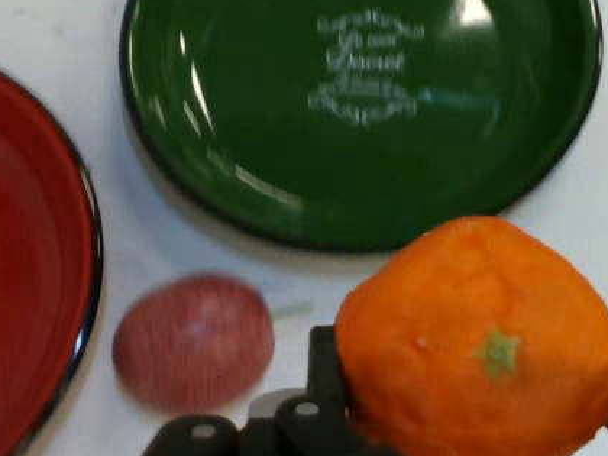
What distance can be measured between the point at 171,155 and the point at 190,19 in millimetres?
85

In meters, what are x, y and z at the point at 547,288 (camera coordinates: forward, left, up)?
(0.163, -0.045, -0.011)

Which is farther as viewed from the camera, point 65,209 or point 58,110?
point 58,110

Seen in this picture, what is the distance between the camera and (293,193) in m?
0.414

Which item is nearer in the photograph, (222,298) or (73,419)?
(222,298)

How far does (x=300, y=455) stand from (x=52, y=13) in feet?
1.294

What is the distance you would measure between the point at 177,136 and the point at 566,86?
0.603 feet

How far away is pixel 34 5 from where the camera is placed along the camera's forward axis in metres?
0.468

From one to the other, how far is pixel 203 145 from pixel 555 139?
0.163m

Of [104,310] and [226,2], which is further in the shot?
[226,2]

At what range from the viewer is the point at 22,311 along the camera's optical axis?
399 millimetres

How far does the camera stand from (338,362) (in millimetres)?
165

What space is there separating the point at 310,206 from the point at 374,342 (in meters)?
0.250

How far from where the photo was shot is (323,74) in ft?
1.436

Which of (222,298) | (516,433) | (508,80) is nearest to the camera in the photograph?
(516,433)

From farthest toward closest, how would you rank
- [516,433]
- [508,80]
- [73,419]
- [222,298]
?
[508,80], [73,419], [222,298], [516,433]

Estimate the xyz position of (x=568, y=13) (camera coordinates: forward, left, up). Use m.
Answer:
(0.421, -0.127, 0.103)

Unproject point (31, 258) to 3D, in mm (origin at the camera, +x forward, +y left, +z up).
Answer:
(407, 126, -14)

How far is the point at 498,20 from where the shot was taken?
440 millimetres

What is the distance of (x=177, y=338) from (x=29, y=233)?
110 millimetres

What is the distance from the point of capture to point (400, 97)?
0.430 metres

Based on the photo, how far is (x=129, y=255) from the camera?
413mm

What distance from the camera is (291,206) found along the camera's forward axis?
0.410 metres
